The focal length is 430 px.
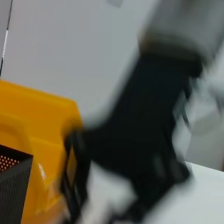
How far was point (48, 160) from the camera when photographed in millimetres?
553

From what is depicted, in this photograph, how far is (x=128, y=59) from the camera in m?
0.836

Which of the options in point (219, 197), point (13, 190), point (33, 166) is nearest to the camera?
point (13, 190)

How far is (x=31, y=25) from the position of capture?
857 millimetres

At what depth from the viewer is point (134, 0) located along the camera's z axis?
0.815 m

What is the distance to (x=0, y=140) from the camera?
1.414ft

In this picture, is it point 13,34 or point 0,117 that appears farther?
point 13,34

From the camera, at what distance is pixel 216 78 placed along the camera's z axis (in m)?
2.704

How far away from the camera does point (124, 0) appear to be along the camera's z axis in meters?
0.818

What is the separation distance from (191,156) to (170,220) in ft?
7.625

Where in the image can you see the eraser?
[91,219]

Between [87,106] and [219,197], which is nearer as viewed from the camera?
[219,197]

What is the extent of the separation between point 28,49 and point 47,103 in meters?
0.355

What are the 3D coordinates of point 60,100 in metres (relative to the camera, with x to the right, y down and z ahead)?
(-0.063, -0.014, 0.537)

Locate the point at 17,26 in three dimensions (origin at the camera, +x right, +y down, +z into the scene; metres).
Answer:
(-0.187, -0.169, 0.862)

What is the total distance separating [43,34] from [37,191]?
0.497m

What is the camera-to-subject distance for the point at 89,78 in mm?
858

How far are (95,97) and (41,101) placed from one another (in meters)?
0.325
